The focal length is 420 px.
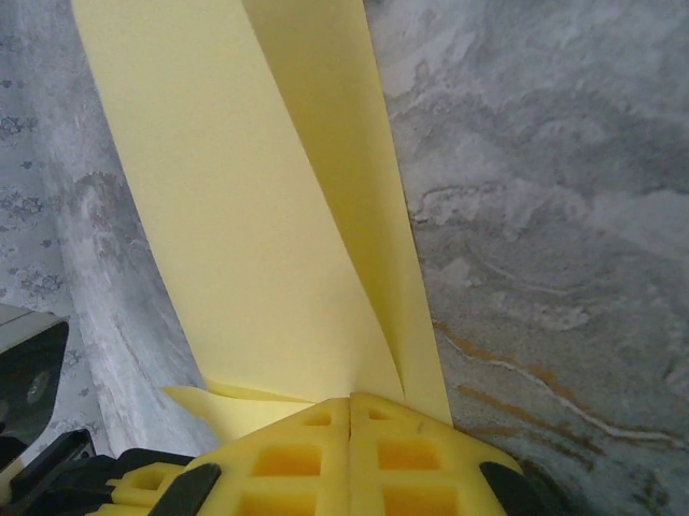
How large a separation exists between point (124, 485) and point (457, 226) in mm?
144

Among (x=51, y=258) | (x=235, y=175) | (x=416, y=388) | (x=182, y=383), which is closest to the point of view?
(x=416, y=388)

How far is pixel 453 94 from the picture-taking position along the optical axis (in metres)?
0.062

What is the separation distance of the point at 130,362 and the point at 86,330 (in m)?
0.265

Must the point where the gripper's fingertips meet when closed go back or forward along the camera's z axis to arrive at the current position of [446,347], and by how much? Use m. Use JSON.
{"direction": "back", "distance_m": 0.020}

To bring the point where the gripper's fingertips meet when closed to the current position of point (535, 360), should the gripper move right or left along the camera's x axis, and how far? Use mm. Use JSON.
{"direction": "right", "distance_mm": 26}

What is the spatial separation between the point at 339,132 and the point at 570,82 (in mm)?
40

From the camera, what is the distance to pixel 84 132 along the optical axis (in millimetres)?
279

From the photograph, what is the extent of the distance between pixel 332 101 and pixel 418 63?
1.8 centimetres

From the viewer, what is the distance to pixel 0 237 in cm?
57.1

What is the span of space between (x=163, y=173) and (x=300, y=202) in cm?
8.2

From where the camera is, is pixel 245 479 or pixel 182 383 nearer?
pixel 245 479

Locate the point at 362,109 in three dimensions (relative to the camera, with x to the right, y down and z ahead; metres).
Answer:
(0.003, -0.026, 0.073)

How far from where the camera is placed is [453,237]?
6.7 centimetres

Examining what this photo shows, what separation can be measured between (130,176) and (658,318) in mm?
189

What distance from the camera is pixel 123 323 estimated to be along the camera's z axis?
315 millimetres

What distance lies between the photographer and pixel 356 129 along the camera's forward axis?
7.5cm

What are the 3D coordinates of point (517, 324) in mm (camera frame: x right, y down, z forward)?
(25, 10, 61)

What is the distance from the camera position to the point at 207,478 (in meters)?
0.060

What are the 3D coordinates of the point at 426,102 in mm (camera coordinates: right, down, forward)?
(13, -24, 65)

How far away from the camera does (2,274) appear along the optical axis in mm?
571

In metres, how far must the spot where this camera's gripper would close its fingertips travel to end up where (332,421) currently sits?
0.016

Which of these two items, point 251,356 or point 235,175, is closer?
point 235,175

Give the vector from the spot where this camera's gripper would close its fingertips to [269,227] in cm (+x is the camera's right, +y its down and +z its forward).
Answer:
(-2.0, -4.3, 1.0)

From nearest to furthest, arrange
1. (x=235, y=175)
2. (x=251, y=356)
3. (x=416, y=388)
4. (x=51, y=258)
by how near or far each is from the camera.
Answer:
(x=416, y=388), (x=235, y=175), (x=251, y=356), (x=51, y=258)

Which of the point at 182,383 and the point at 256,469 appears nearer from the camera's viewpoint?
the point at 256,469

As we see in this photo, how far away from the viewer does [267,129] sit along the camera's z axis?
0.093 meters
